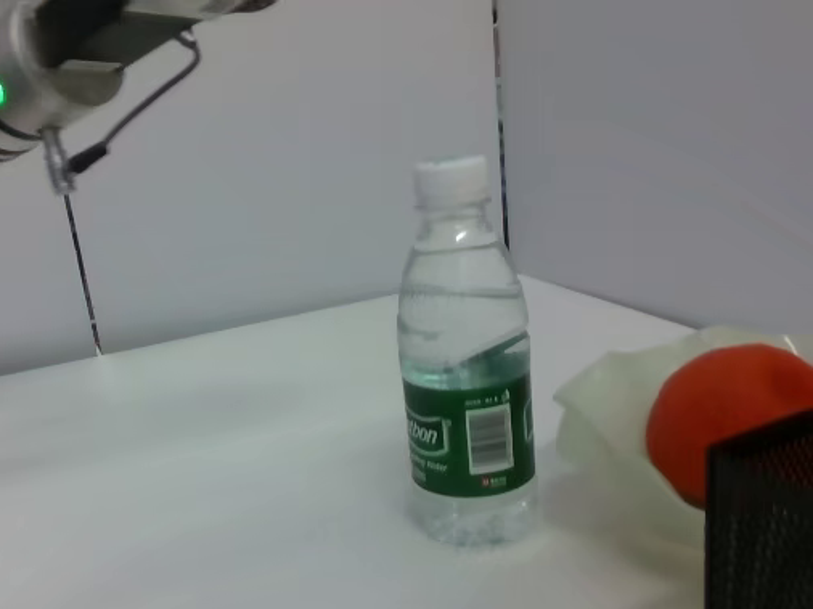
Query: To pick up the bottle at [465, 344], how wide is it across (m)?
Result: Probably around 0.057 m.
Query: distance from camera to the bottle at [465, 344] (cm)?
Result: It's roughly 42.1 cm from the lens.
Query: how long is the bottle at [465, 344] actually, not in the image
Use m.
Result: I'd guess 0.179 m.
